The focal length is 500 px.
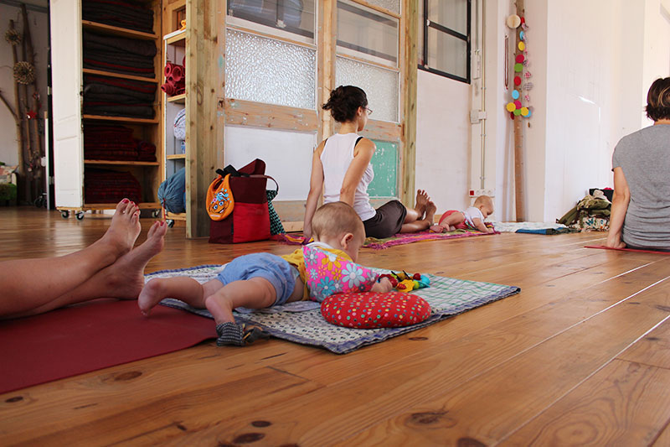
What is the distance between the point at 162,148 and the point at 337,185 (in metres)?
2.92

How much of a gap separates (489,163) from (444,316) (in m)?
4.80

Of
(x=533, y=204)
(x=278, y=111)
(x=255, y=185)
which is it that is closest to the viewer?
(x=255, y=185)

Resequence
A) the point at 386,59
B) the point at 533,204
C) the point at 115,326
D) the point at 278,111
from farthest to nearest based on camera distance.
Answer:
1. the point at 533,204
2. the point at 386,59
3. the point at 278,111
4. the point at 115,326

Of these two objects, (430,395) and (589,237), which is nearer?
(430,395)

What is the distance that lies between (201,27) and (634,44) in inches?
253

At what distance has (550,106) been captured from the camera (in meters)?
5.78

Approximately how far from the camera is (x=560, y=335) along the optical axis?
1111 mm

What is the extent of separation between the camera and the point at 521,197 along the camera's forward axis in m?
5.84

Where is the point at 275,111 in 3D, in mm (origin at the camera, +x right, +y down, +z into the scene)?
(-446, -842, 3797)

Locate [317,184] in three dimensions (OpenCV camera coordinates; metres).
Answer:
(-0.10, -0.24, 3.07)

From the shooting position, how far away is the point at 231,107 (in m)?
3.55

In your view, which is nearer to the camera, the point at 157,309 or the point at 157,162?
the point at 157,309

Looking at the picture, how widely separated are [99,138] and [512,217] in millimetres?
4628

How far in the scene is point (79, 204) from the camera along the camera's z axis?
4.83 m

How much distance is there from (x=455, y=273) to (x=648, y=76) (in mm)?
7261

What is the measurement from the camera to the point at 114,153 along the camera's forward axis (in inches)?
199

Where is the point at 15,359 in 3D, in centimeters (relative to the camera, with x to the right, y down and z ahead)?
(-57, 24, 90)

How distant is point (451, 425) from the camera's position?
660 mm

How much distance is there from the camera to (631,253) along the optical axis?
2.77 m

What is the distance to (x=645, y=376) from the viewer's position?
0.85 meters

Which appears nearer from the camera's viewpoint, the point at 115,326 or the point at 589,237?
the point at 115,326

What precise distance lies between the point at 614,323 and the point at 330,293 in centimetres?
71
